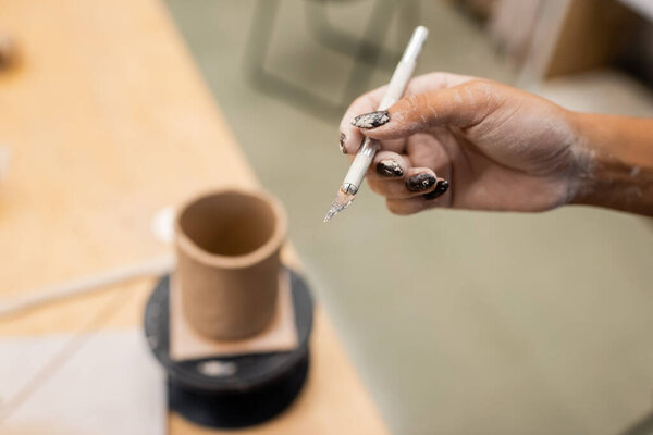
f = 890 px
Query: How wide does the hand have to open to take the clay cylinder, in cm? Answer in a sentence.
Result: The true width of the clay cylinder is 7.7 cm.
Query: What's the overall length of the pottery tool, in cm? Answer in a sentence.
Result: Measured along its longest side, the pottery tool is about 14.2 cm.
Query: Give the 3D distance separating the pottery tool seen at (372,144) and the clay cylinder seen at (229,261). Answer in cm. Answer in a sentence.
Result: The Euclidean distance from the pottery tool seen at (372,144) to the clay cylinder seen at (229,261) measures 13.3 cm.
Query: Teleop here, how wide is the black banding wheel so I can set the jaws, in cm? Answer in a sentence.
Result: Side to side, the width of the black banding wheel is about 13.3 cm.
